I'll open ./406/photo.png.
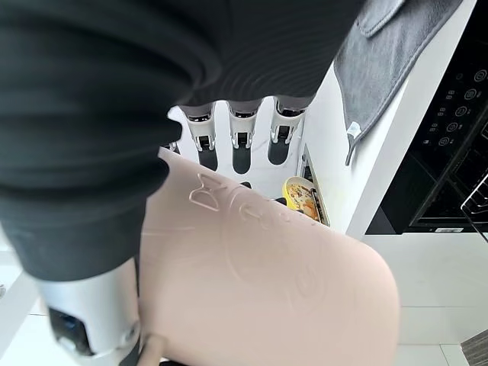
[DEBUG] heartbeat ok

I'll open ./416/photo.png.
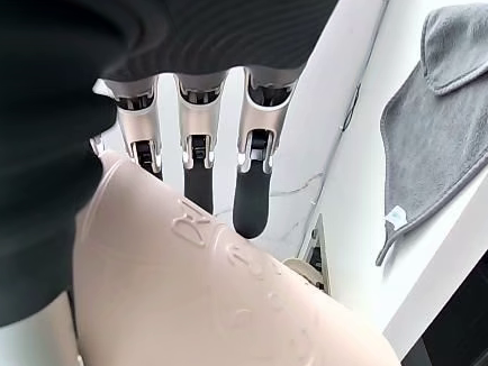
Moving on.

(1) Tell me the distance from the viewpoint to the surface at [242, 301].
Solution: Maybe 10.5 cm.
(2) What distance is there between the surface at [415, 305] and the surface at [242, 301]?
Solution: Around 29.4 cm.
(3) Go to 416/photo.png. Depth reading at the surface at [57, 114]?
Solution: Approximately 5.3 cm.
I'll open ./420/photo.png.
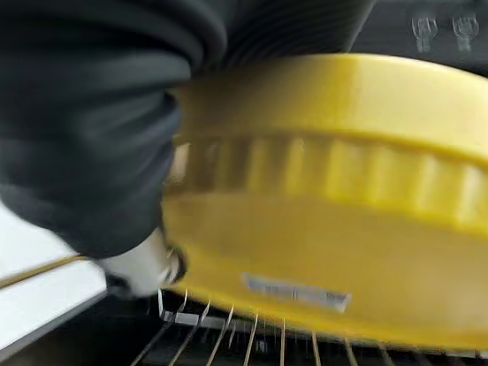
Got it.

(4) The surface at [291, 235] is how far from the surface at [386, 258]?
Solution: Roughly 3.5 cm in a straight line.
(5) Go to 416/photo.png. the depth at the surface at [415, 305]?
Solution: Approximately 34.4 cm.
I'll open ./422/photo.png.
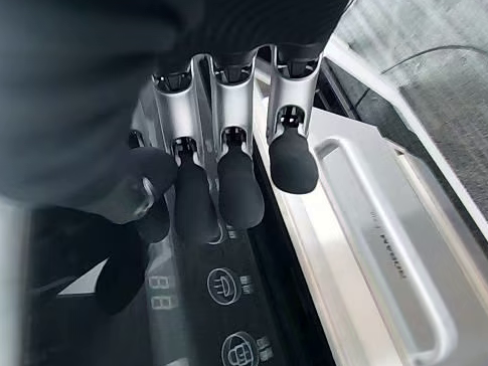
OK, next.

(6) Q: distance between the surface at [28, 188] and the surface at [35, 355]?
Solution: Around 8.8 cm, point to point.
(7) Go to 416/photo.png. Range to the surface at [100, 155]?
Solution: It's 10.7 cm away.
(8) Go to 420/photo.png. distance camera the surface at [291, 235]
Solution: Roughly 11.2 cm.
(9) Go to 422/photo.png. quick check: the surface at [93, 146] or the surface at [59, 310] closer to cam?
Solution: The surface at [93, 146] is nearer the lens.
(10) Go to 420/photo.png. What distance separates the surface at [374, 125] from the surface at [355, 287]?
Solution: approx 8.5 cm
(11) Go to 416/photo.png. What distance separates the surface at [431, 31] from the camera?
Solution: That's 35.3 cm.
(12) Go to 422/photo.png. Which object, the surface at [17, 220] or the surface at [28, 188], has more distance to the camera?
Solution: The surface at [17, 220] is the farther one.
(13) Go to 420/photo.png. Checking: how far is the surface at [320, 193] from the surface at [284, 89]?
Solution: It's about 3.0 cm.
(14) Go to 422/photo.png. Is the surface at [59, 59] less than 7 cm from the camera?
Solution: yep
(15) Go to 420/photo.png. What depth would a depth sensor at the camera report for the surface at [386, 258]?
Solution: I'd say 10.2 cm.
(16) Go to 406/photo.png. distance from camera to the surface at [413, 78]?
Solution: 24.3 cm from the camera.
